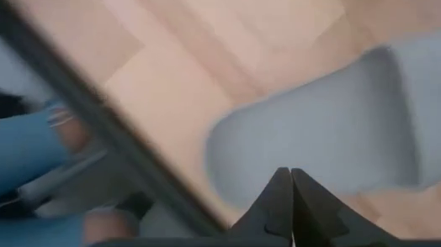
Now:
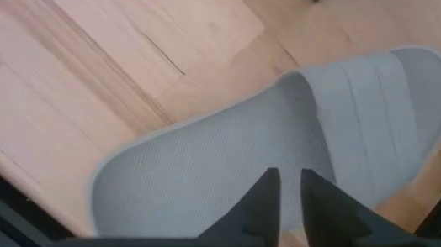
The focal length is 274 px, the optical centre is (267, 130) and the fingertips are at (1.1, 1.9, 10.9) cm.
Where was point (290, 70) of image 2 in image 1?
[370, 47]
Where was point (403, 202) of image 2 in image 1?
out of view
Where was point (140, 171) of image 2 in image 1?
[242, 134]
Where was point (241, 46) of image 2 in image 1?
[325, 27]
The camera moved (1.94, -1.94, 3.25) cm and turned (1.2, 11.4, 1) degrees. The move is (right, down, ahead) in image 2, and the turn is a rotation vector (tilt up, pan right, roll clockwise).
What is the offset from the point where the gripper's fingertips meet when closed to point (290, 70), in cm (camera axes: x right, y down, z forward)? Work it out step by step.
In image 1: (370, 47)
Lens distortion: small
With the camera's turn undone = (370, 47) rotated by (-1.2, -11.4, -1) degrees = (310, 56)
Parallax in x = 310 - 290 = 20 px
Pixels from centre = 310 - 267 = 43 px
Depth = (focal length × move right - pixels from centre × move ahead) / parallax = (274 × 1.94 - 43 × 3.25) / 20 = (531.56 - 139.75) / 20 = 391.81 / 20 = 19.6 cm
Right of the camera = (x - centre x) × depth / focal length = (290 - 267) × 19.6 / 274 = 1.6 cm
Down from the camera = (y - centre y) × depth / focal length = (70 - 130) × 19.6 / 274 = -4.3 cm
From the fingertips = (right, down, depth) - fingertips = (1.6, -4.3, 19.6) - (1.1, 1.9, 10.9) = (0.5, -6.2, 8.7) cm
Between the fingers? no
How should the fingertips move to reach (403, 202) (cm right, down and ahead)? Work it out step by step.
In image 1: out of view, so can't triangulate
Depth by eye ≈ 22.7 cm
Right of the camera = (x - centre x) × depth / focal length = (403 - 267) × 22.7 / 274 = 11.3 cm
Down from the camera = (y - centre y) × depth / focal length = (202 - 130) × 22.7 / 274 = 6.0 cm
From the fingertips = (right, down, depth) - fingertips = (11.3, 6.0, 22.7) - (1.1, 1.9, 10.9) = (10.2, 4.1, 11.8) cm
Between the fingers? no
